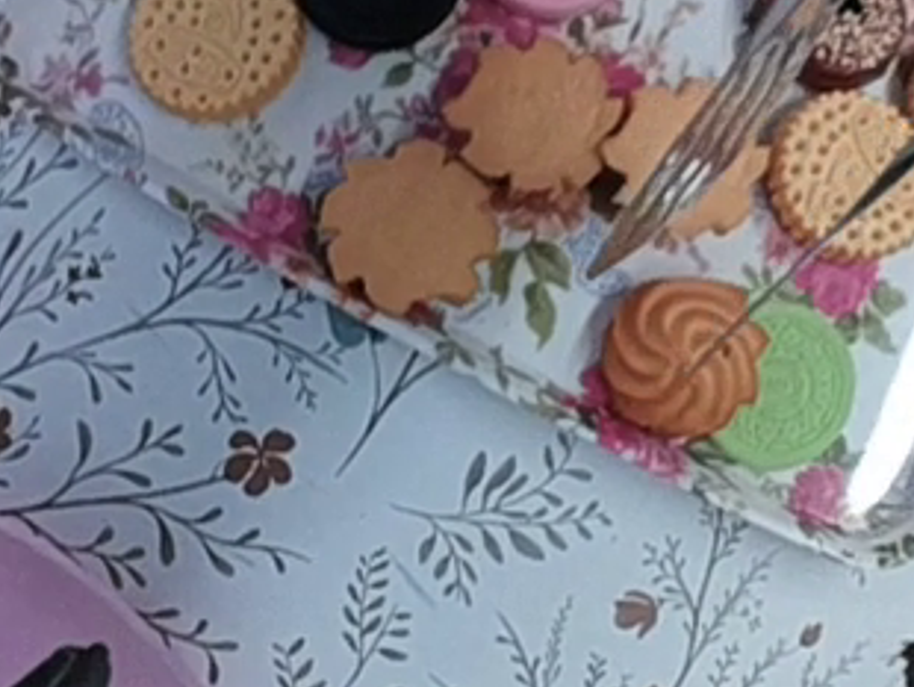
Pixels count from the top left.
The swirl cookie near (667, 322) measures 39 millimetres across.
